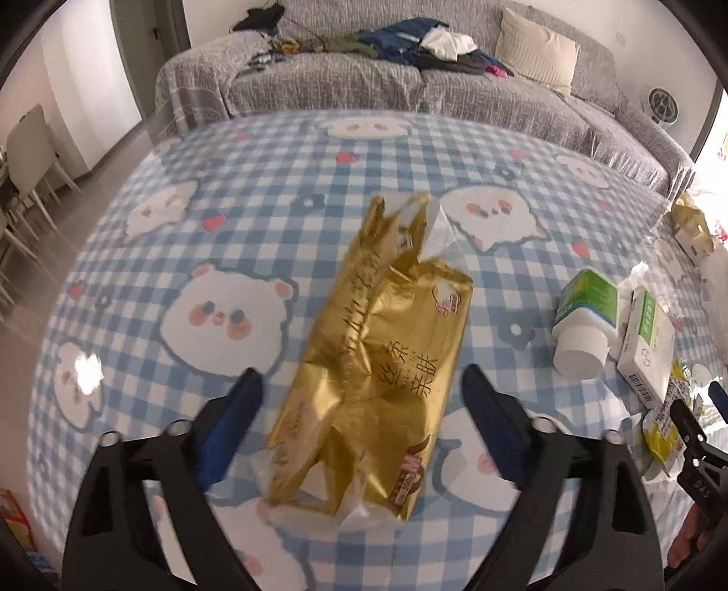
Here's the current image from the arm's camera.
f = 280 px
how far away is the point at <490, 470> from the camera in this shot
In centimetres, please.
12.5
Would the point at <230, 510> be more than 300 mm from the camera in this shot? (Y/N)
N.
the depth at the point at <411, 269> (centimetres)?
16.1
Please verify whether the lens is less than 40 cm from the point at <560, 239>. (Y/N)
Y.
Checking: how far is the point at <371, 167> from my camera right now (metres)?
0.254
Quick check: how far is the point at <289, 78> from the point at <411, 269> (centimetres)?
84.6
